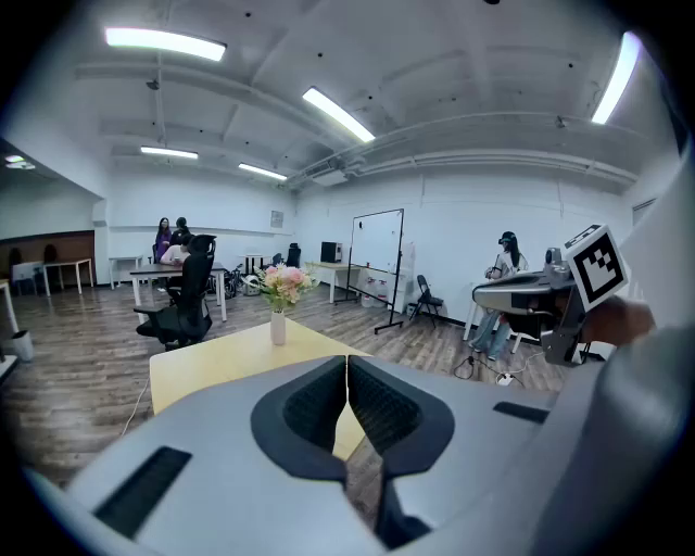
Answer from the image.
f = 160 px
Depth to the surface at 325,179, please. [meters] around 4.275 m
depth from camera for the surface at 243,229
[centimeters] around 454.6 cm
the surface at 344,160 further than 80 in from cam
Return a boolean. true
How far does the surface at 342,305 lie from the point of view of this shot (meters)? around 3.442 m
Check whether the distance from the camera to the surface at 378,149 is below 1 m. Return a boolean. false
